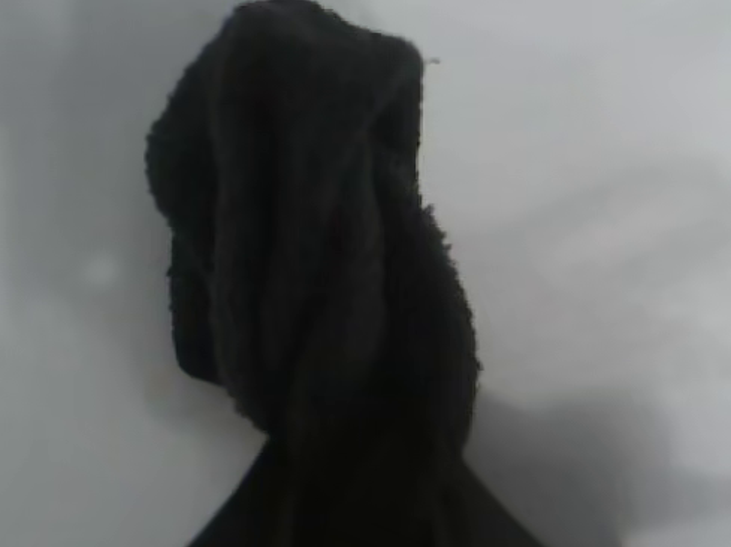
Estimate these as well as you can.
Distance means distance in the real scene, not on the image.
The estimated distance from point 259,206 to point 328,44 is 0.025 metres.
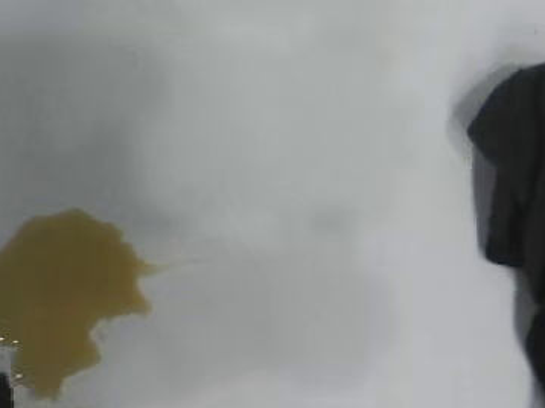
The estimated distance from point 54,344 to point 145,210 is 0.057 metres.
